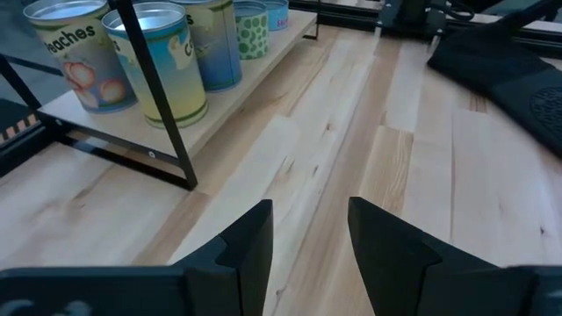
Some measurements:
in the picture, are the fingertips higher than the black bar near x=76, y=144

No.

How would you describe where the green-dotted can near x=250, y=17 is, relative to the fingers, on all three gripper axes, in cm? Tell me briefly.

It's 5.3 cm left, 10.4 cm up and 29.8 cm forward.

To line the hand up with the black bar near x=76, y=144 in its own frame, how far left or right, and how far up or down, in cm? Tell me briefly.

Go 26.2 cm left and 4.2 cm down.

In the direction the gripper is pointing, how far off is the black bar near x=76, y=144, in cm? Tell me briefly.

23.1 cm ahead.

